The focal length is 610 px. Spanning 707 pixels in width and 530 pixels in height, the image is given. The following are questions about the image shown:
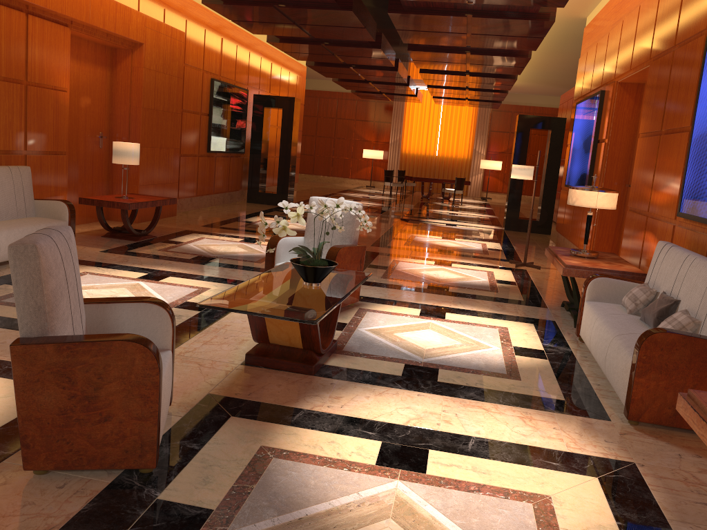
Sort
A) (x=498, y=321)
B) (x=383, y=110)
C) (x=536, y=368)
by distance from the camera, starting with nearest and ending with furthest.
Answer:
1. (x=536, y=368)
2. (x=498, y=321)
3. (x=383, y=110)

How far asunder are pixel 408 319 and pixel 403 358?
105cm

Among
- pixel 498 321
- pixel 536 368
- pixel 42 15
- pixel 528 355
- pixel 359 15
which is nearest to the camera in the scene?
pixel 536 368

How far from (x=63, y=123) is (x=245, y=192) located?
710cm

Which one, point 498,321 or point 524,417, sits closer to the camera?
point 524,417

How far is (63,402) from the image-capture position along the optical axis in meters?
2.45

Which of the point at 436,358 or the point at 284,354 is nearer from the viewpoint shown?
the point at 284,354

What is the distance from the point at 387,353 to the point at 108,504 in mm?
2402

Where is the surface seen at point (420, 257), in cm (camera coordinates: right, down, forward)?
(96, 24, 882)

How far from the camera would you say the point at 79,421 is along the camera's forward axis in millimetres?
2472

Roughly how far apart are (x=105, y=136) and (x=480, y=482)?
322 inches

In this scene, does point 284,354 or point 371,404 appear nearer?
point 371,404

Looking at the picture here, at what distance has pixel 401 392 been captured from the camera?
374 cm

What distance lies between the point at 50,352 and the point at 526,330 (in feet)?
13.3

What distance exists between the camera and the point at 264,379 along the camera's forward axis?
12.3 ft

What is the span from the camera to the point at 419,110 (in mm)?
24650

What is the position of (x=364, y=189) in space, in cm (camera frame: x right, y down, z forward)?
(43, -194, 2323)

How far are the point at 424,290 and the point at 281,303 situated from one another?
10.5 ft

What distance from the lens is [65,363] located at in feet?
7.96

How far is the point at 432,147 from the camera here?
81.1ft

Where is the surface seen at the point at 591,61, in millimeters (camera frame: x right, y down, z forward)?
(3865, -2906, 9941)

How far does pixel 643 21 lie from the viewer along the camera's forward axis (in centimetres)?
705

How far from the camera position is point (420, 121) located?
2463 centimetres
